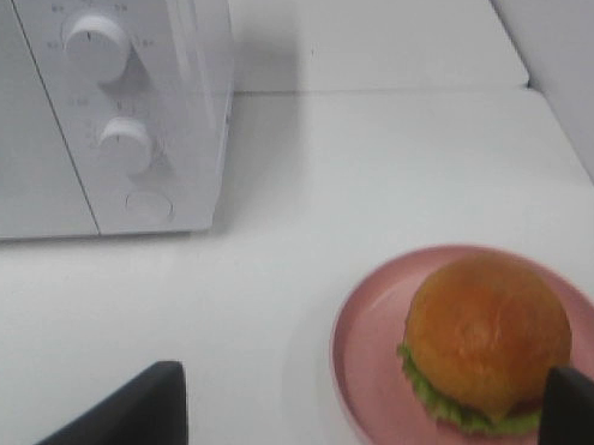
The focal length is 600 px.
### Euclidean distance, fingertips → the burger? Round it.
Approximately 22 cm.

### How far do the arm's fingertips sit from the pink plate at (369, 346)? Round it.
It's 31 cm.

